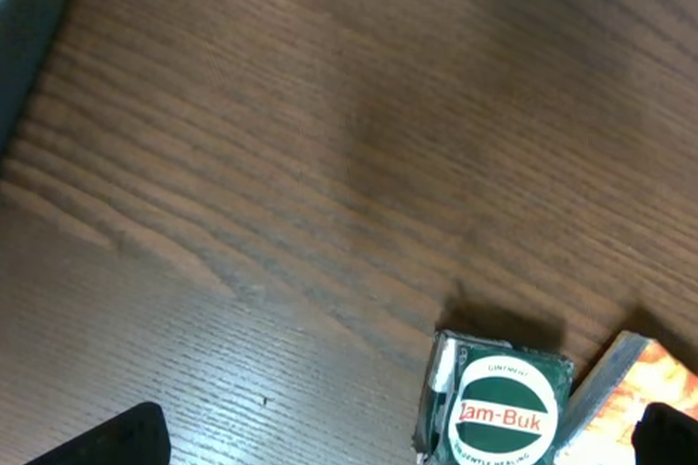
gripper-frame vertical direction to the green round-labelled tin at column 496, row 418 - down
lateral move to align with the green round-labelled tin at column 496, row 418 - right 4.5 cm
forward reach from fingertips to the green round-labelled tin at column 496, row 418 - 9.1 cm
